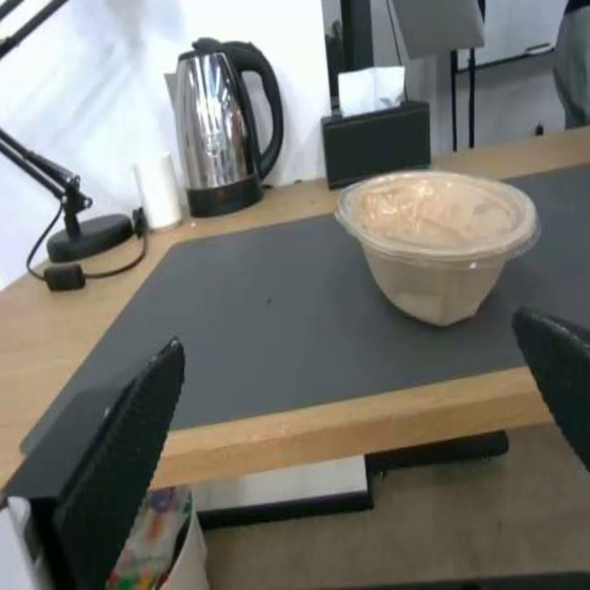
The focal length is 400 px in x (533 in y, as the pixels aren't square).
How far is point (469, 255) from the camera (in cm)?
25.9
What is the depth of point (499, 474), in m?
1.27
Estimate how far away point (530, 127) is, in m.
2.69
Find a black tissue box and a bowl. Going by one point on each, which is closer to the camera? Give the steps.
Black tissue box: pixel (388, 140), depth ≈ 73.5 cm
Bowl: pixel (424, 275), depth ≈ 28.7 cm
Compare the depths: 28.7 < 73.5
Closer to the camera: bowl
